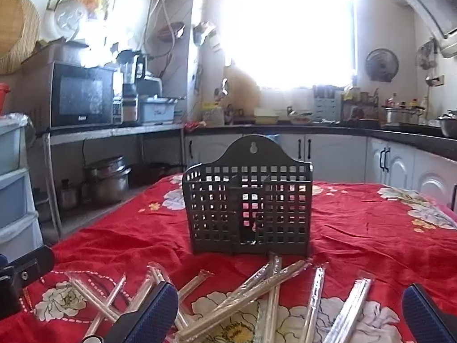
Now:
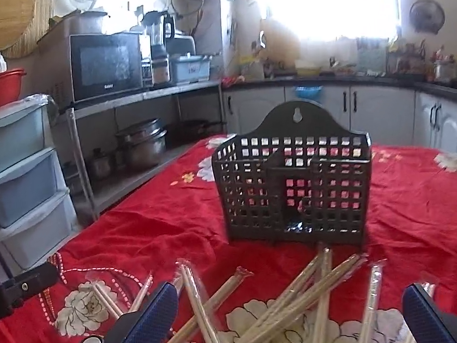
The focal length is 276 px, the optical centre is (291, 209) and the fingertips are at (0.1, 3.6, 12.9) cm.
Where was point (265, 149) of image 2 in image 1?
[225, 176]
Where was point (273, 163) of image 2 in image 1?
[233, 184]
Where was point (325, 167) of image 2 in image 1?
[275, 187]
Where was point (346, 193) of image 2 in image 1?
[293, 211]
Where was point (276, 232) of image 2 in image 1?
[234, 245]
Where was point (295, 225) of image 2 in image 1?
[250, 240]
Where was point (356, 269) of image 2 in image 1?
[302, 270]
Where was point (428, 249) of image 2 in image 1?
[366, 254]
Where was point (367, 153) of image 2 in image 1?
[309, 177]
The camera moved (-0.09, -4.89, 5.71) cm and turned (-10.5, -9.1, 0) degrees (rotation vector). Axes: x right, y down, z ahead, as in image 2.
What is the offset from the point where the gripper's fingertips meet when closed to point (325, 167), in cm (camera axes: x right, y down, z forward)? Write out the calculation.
In image 1: (275, 187)
Lens distortion: small
Without the rotation = (275, 187) rotated by (10.5, 9.1, 0) degrees = (319, 134)
Shift in y = 134 - 167 = -33 px
Pixels from centre = 134 - 209 = -75 px
Depth = (focal length × move down - pixels from centre × move ahead) / shift = (276 × (-4.89) - (-75) × 5.71) / (-33) = (-1349.64 - (-428.25)) / (-33) = -921.39 / (-33) = 27.9 cm
Right of the camera ≈ 3.6 cm
Down from the camera ≈ -4.3 cm
Offset = (right, down, depth) - fingertips = (3.6, -4.3, 27.9) - (0.1, 3.6, 12.9) = (3.5, -7.9, 15.0) cm
Between the fingers? no
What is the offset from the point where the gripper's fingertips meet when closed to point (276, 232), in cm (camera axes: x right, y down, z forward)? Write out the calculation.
In image 1: (234, 245)
Lens distortion: small
Without the rotation = (234, 245) rotated by (10.5, 9.1, 0) degrees = (279, 194)
Shift in y = 194 - 232 = -38 px
Pixels from centre = 194 - 209 = -15 px
Depth = (focal length × move down - pixels from centre × move ahead) / shift = (276 × (-4.89) - (-15) × 5.71) / (-38) = (-1349.64 - (-85.65)) / (-38) = -1263.99 / (-38) = 33.3 cm
Right of the camera = (x - centre x) × depth / focal length = (276 - 291) × 33.3 / 276 = -1.8 cm
Down from the camera = (y - centre y) × depth / focal length = (232 - 209) × 33.3 / 276 = 2.8 cm
Offset = (right, down, depth) - fingertips = (-1.8, 2.8, 33.3) - (0.1, 3.6, 12.9) = (-1.9, -0.8, 20.4) cm
Between the fingers? no
